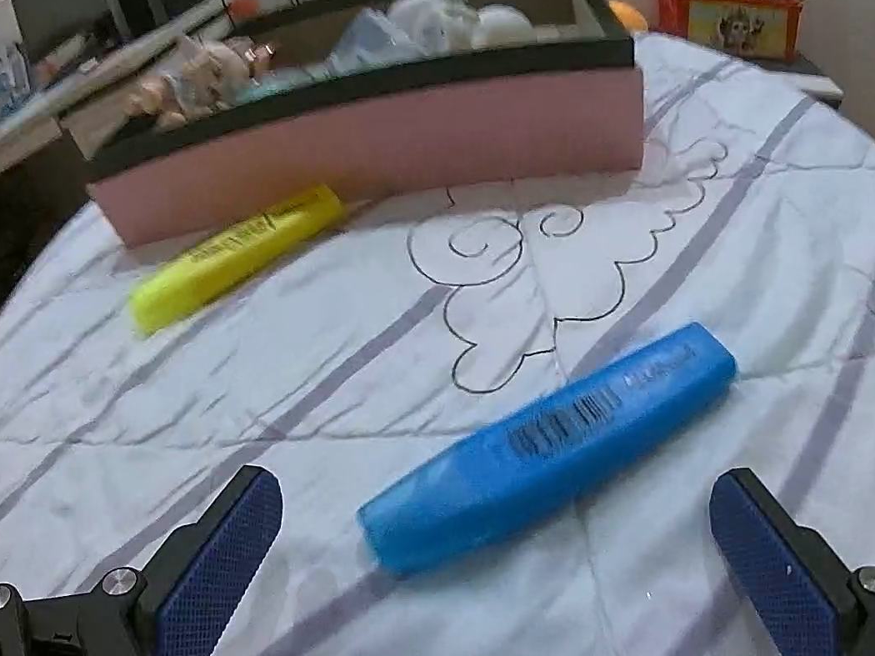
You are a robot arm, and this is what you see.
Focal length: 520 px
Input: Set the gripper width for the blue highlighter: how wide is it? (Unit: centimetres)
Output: about 2.5 centimeters
